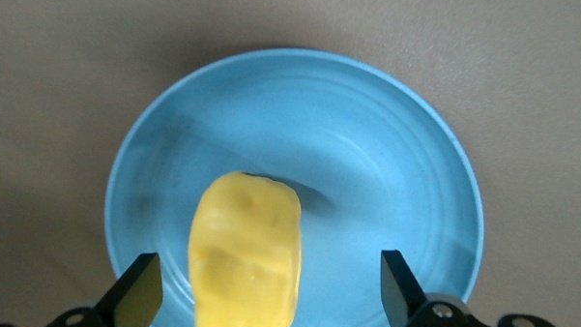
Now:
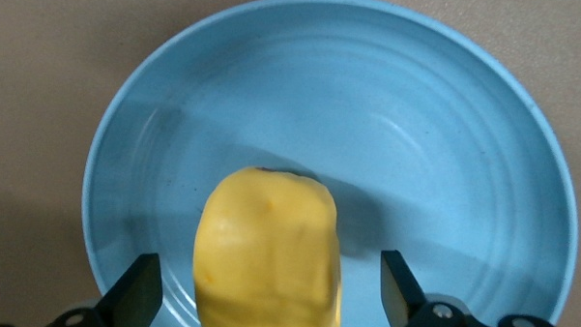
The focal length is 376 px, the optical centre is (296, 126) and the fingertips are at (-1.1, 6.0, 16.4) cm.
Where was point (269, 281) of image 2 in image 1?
[248, 256]
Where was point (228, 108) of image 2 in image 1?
[226, 126]
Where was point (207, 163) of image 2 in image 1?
[206, 169]
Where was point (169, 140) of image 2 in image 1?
[178, 150]
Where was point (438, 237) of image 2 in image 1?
[387, 233]
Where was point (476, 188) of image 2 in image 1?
[416, 197]
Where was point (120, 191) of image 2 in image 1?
[136, 189]
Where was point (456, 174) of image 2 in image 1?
[403, 186]
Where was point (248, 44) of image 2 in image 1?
[247, 79]
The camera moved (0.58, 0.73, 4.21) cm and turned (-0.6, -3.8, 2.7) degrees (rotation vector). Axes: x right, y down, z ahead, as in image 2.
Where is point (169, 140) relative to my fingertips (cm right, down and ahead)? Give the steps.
Match in image 1: (178, 150)
Lens distortion: small
Corrected for the turn = (178, 150) rotated by (0.6, 3.8, -2.7) degrees = (206, 150)
Disparity in x = 206 - 169 = 37 px
Pixels from centre = 206 - 296 = -90 px
Depth = (focal length * move right - pixels from centre * move ahead) / disparity = (376 * 0.58 - (-90) * 4.21) / 37 = (218.08 - (-378.9)) / 37 = 596.98 / 37 = 16.1 cm
Right of the camera = (x - centre x) * depth / focal length = (169 - 296) * 16.1 / 376 = -5.4 cm
Down from the camera = (y - centre y) * depth / focal length = (140 - 126) * 16.1 / 376 = 0.6 cm
From the fingertips = (right, down, depth) - fingertips = (-5.4, 0.6, 16.1) - (-1.1, 6.0, 16.4) = (-4.3, -5.4, -0.3) cm
Between the fingers? no
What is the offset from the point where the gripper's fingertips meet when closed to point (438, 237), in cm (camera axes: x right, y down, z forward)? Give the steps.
Match in image 1: (387, 233)
Lens distortion: small
Corrected for the turn = (387, 233) rotated by (0.6, 3.8, -2.7) degrees = (419, 226)
Disparity in x = 419 - 438 = -19 px
Pixels from centre = 419 - 296 = 123 px
Depth = (focal length * move right - pixels from centre * move ahead) / disparity = (376 * 0.58 - 123 * 4.21) / (-19) = (218.08 - 517.83) / (-19) = -299.75 / (-19) = 15.8 cm
Right of the camera = (x - centre x) * depth / focal length = (438 - 296) * 15.8 / 376 = 6.0 cm
Down from the camera = (y - centre y) * depth / focal length = (237 - 126) * 15.8 / 376 = 4.7 cm
From the fingertips = (right, down, depth) - fingertips = (6.0, 4.7, 15.8) - (-1.1, 6.0, 16.4) = (7.1, -1.3, -0.6) cm
Between the fingers? no
